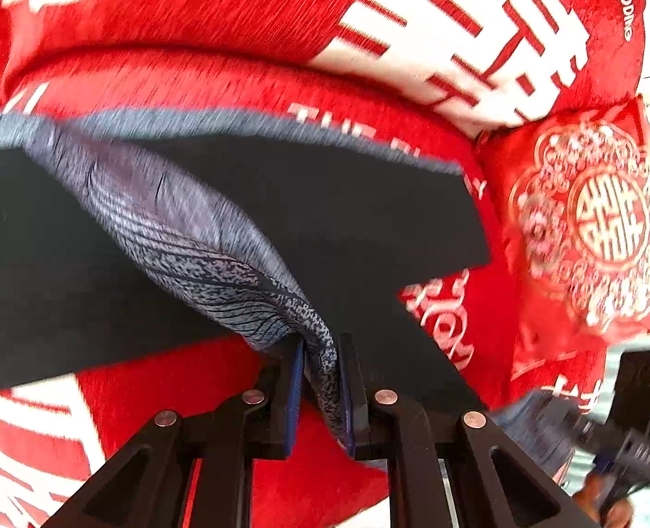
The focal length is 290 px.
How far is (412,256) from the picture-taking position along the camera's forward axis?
265mm

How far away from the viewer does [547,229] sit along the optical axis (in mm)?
301

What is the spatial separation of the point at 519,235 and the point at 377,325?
27.8cm

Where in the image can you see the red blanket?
(207,20)

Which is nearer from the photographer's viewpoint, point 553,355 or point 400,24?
point 400,24

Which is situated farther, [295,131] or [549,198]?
[549,198]

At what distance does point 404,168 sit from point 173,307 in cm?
25.8

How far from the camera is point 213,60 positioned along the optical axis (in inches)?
8.27

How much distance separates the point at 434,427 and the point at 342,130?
10.32 inches

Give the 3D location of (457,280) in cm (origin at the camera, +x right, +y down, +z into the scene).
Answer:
(14.8, 1.8, 29.5)

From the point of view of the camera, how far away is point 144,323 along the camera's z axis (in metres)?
0.15

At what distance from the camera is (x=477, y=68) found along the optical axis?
0.24 m

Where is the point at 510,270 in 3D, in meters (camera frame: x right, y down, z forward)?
(0.270, 0.008, 0.353)

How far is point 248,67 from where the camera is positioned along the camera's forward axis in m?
0.23

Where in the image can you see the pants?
(235, 228)

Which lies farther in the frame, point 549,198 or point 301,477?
point 549,198

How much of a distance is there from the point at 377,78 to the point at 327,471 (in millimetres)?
375

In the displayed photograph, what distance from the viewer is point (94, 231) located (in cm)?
14.1

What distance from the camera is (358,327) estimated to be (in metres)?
0.22
